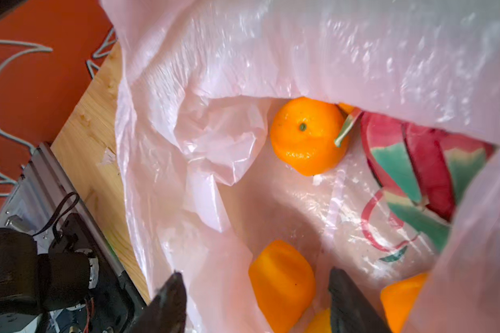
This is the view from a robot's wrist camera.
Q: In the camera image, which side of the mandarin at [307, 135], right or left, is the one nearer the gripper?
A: Left.
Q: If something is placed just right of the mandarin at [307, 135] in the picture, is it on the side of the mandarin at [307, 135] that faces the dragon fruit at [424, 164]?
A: Yes.
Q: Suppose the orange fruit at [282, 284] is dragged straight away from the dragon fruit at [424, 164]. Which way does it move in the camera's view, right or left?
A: Left.
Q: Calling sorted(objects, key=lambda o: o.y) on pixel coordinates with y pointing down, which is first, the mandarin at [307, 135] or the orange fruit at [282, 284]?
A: The mandarin.
